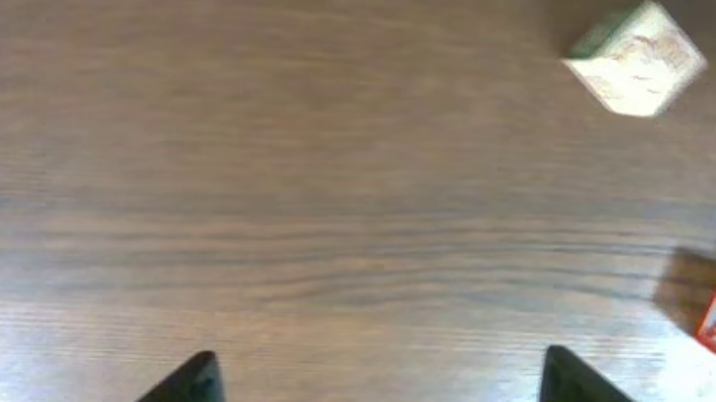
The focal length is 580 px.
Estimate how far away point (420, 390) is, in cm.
25.3
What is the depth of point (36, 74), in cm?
21.5
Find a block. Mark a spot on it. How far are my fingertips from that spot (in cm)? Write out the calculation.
Where the fingertips would meet: pixel (379, 380), depth ≈ 9.5 cm
Block: pixel (637, 60), depth ≈ 20.7 cm
Ahead = object depth - fingertip depth = 20.7 - 9.5 = 11.2 cm
Right of the fingertips ≈ 9.2 cm
Down from the fingertips ≈ -7.6 cm
Straight-line distance = √(ahead² + right² + down²) = √(11.2² + 9.2² + (-7.6)²) = 16.4 cm
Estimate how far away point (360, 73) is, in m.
0.228
